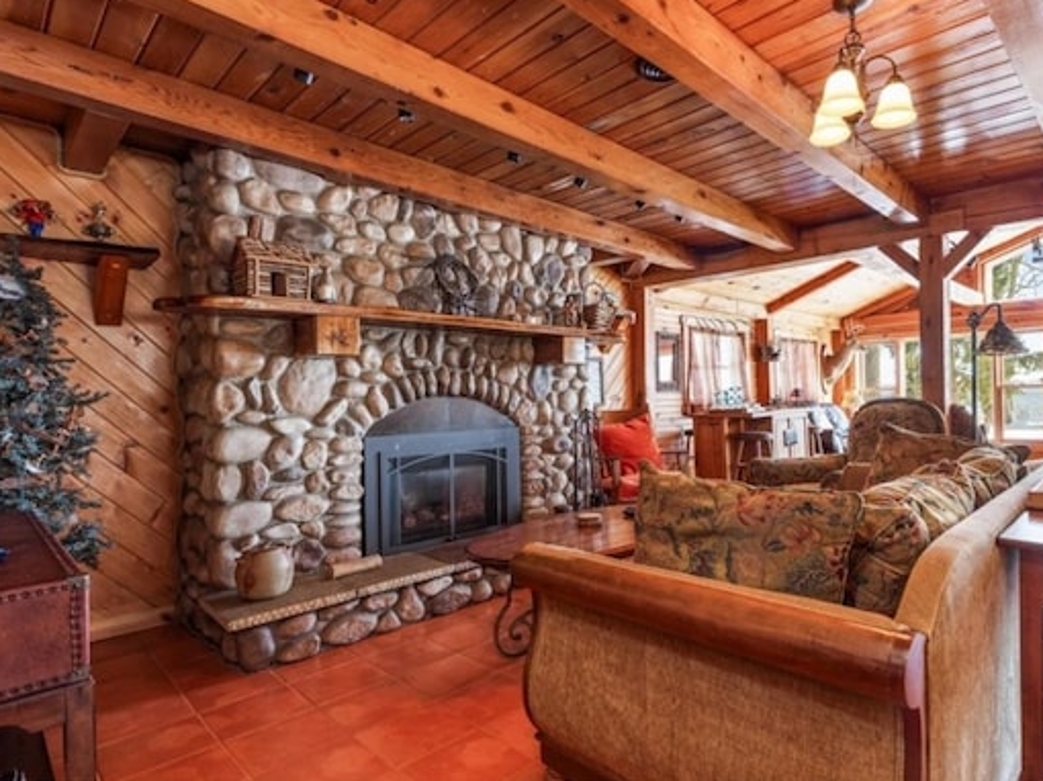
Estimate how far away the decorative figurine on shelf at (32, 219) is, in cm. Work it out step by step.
Edges: (9, 212), (54, 212)
Actual span ≈ 19.9 cm
Span in the image = 54 − 9 = 45 px
Focal length ≈ 630 px
Depth = focal length × actual span / span in the image = 630 × 19.9 / 45 = 278.6 cm
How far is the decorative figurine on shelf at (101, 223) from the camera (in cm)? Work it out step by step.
Edges: (79, 221), (119, 221)
Actual span ≈ 19.1 cm
Span in the image = 119 − 79 = 40 px
Depth = focal length × actual span / span in the image = 630 × 19.1 / 40 = 300.8 cm
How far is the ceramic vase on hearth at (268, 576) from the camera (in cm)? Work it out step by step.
Edges: (235, 573), (295, 573)
Actual span ≈ 27.1 cm
Span in the image = 295 − 235 = 60 px
Depth = focal length × actual span / span in the image = 630 × 27.1 / 60 = 284.6 cm
